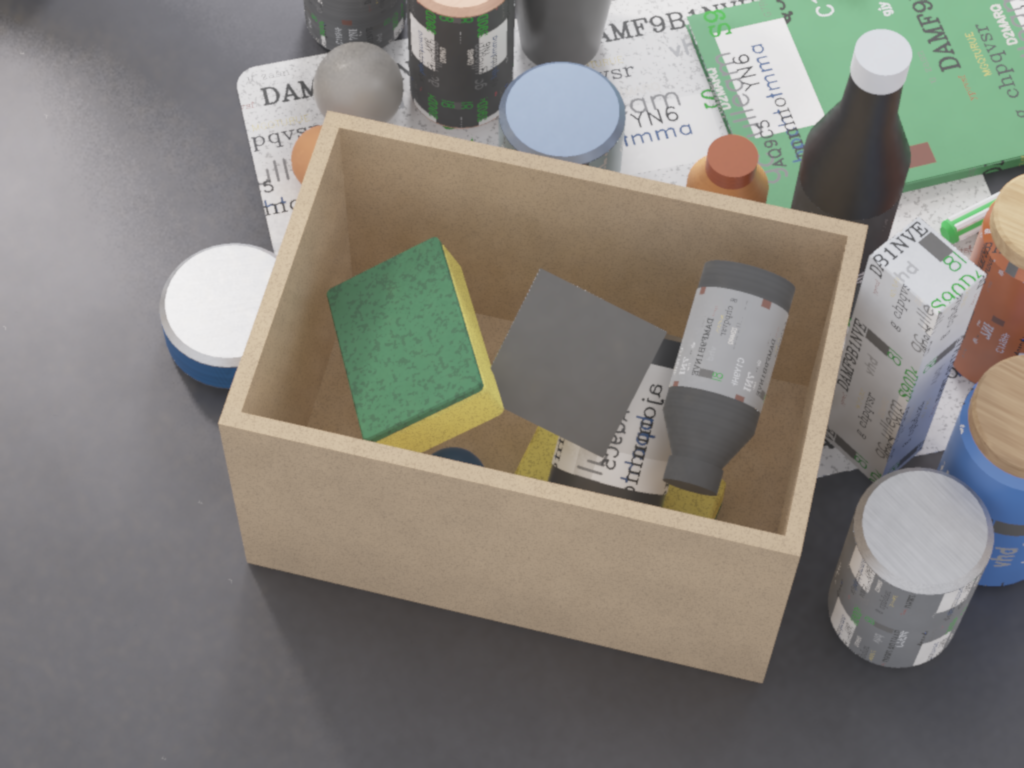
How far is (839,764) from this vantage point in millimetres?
1271

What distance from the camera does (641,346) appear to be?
1235 millimetres

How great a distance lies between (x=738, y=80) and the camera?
4.855 feet

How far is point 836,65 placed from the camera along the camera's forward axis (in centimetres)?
148.7

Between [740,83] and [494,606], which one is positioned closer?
[494,606]

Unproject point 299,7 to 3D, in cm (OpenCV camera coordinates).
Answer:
(-13.9, -24.6, 151.6)

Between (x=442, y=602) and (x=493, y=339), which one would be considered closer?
(x=442, y=602)

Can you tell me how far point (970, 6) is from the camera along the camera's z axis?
151.1cm

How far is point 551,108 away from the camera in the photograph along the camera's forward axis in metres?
1.34

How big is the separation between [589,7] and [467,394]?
0.34 metres

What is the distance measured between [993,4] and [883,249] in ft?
1.25

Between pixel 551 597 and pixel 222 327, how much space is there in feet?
0.86

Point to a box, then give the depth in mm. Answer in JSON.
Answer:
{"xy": [901, 348], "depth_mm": 1229}

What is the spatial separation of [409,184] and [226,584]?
0.820ft

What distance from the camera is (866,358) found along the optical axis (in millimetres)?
1266

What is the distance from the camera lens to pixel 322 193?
4.130 feet

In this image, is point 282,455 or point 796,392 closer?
point 282,455

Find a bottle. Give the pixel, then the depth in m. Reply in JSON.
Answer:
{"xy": [861, 146], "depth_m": 1.262}

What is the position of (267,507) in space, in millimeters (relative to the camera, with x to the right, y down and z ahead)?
(-132, 67, 1250)
